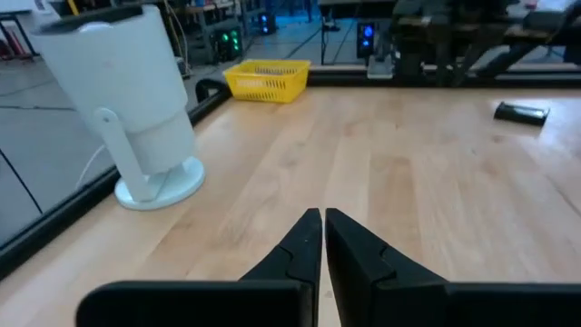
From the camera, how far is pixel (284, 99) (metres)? 0.563
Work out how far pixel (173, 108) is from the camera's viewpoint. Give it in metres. 0.293
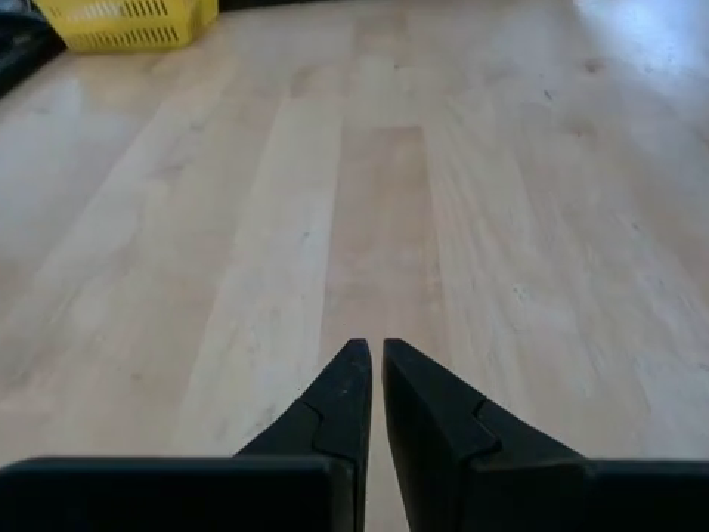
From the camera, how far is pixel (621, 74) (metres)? 0.317
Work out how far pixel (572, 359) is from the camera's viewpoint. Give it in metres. 0.166
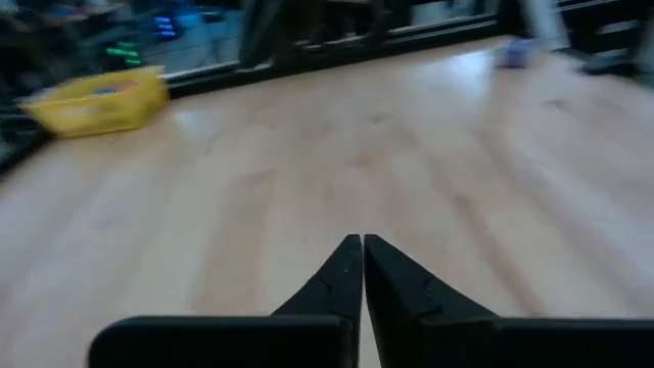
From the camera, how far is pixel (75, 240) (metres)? 0.280
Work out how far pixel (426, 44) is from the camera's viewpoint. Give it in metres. 0.536
